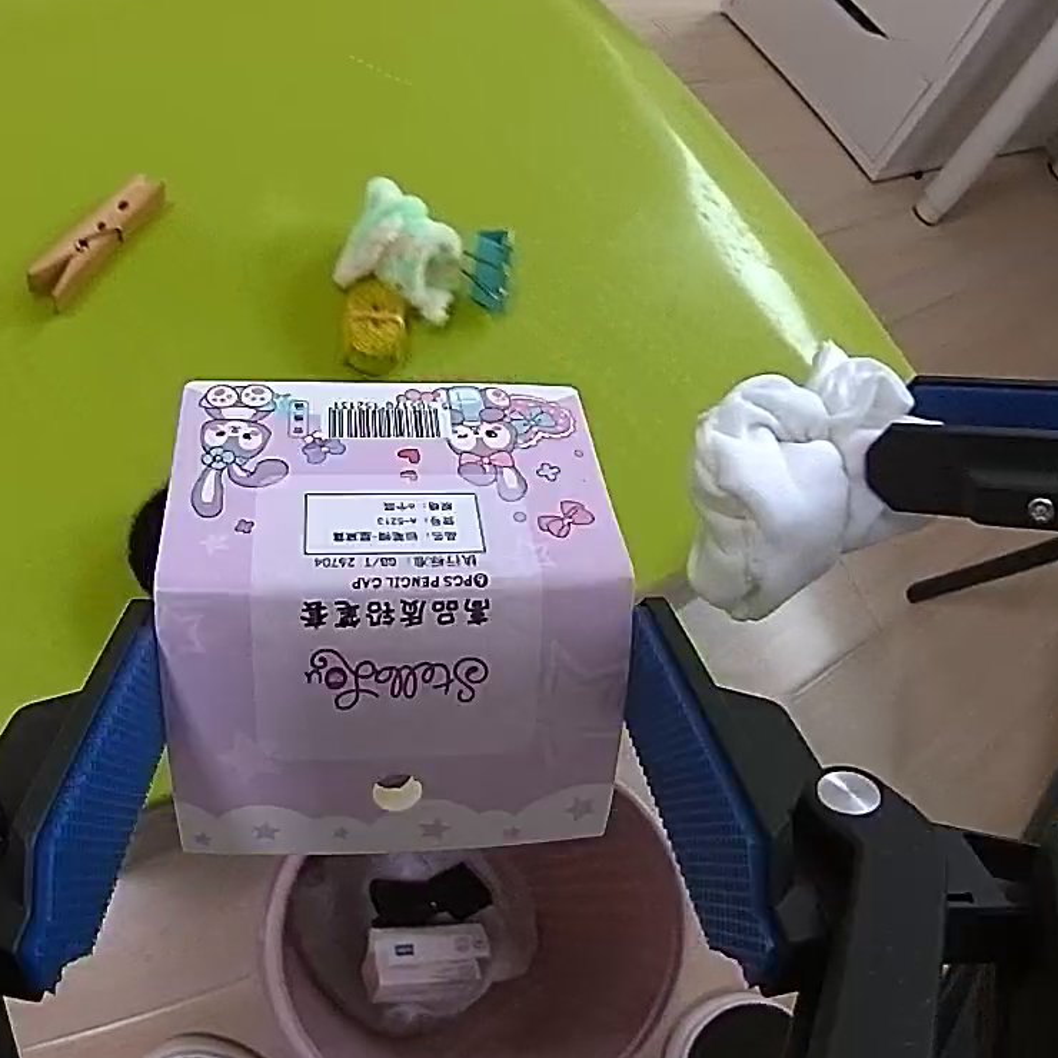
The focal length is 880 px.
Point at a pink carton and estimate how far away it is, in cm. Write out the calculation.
Position in the image: (392, 575)
Opposite edges: (157, 617), (629, 621)
Span in the image = sqrt((629 - 157)**2 + (621 - 617)**2) = 472 px
Actual span ~ 6.2 cm
Depth = focal length * actual span / span in the image = 880 * 6.2 / 472 = 11.6 cm
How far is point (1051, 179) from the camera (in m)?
1.15
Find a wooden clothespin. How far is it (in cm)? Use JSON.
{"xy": [139, 200], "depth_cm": 29.2}
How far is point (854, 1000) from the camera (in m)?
0.05
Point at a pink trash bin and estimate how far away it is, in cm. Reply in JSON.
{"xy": [544, 1040], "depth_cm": 39.9}
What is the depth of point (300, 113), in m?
0.34
